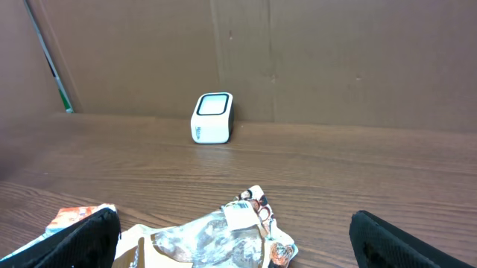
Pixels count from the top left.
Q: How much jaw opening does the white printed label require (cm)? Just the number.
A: 3.7
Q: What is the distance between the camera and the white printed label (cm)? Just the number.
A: 30.9
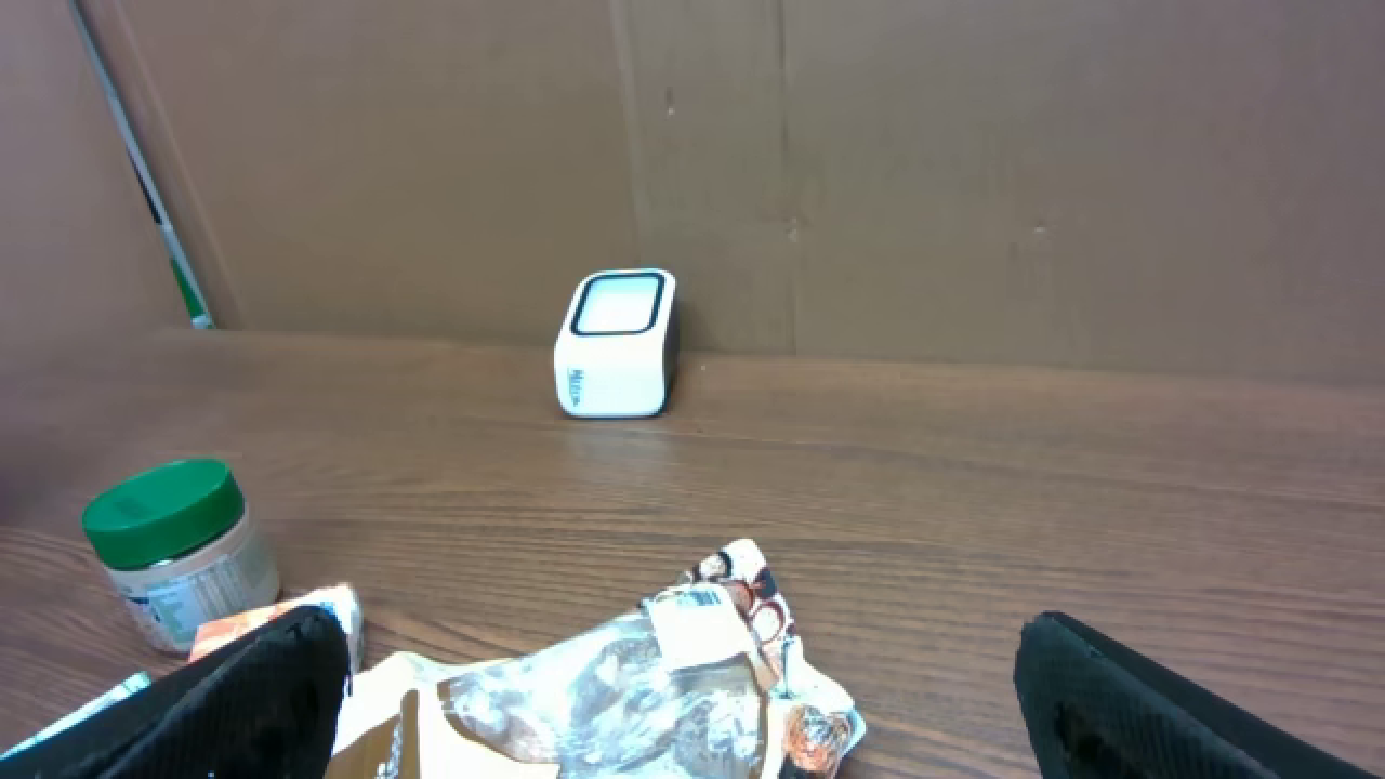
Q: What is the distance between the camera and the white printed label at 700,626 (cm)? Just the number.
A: 30.9
